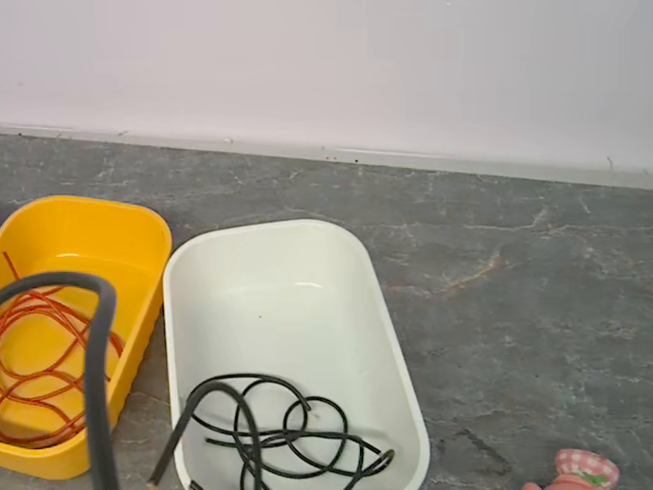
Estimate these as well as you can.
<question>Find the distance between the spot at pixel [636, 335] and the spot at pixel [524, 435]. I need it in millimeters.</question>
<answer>approx. 132 millimeters</answer>
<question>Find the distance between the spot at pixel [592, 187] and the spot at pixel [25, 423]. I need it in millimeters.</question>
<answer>approx. 556 millimeters</answer>
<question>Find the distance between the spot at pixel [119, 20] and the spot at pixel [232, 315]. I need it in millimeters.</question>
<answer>approx. 333 millimeters</answer>
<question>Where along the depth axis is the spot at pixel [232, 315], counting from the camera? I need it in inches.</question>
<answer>approx. 22.2 inches</answer>
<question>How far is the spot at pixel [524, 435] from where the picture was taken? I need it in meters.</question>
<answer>approx. 0.516 meters</answer>
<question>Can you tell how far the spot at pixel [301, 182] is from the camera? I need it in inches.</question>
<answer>approx. 27.2 inches</answer>
